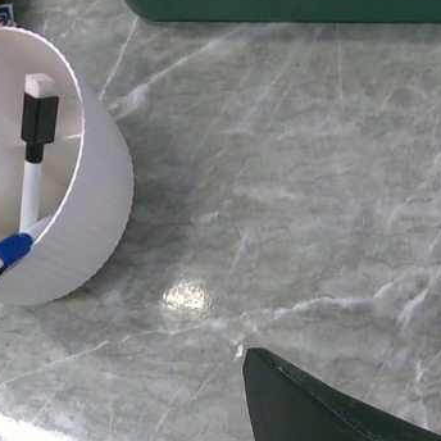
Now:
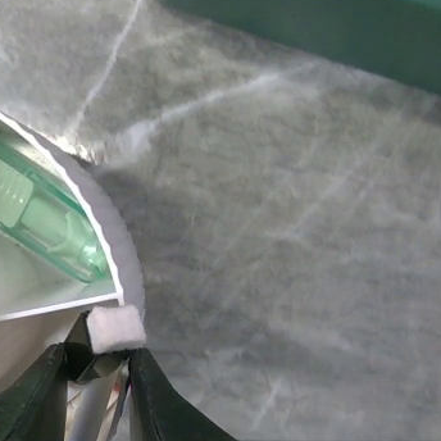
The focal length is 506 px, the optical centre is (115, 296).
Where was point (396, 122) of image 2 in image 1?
[300, 46]
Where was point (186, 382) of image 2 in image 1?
[179, 244]
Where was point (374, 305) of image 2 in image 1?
[308, 163]
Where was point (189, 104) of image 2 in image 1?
[166, 69]
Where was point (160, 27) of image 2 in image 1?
[147, 33]
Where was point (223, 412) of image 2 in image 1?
[208, 261]
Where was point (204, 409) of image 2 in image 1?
[193, 262]
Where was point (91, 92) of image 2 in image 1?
[109, 77]
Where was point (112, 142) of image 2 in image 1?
[122, 102]
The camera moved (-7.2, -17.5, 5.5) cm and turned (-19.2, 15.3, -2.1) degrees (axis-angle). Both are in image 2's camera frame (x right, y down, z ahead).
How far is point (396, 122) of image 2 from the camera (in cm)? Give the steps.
Match in image 1: (300, 46)
Lens distortion: small
With the camera's turn undone = (300, 46) rotated by (19.2, -15.3, 2.1) degrees = (198, -181)
Parallax in y = -181 - 122 = -303 px
Pixels from centre = -181 - 296 = -477 px
Depth = (focal length · move down - pixels from centre · move ahead) / parallax = (506 · (-17.5) - (-477) · 5.5) / (-303) = (-8855 - (-2623.5)) / (-303) = -6231.5 / (-303) = 20.6 cm
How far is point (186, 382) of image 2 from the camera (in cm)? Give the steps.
Match in image 1: (179, 244)
Lens distortion: small
With the camera's turn undone = (179, 244) rotated by (19.2, -15.3, 2.1) degrees = (47, 58)
Parallax in y = 58 - 382 = -324 px
Pixels from centre = 58 - 296 = -238 px
Depth = (focal length · move down - pixels from centre · move ahead) / parallax = (506 · (-17.5) - (-238) · 5.5) / (-324) = (-8855 - (-1309)) / (-324) = -7546 / (-324) = 23.3 cm
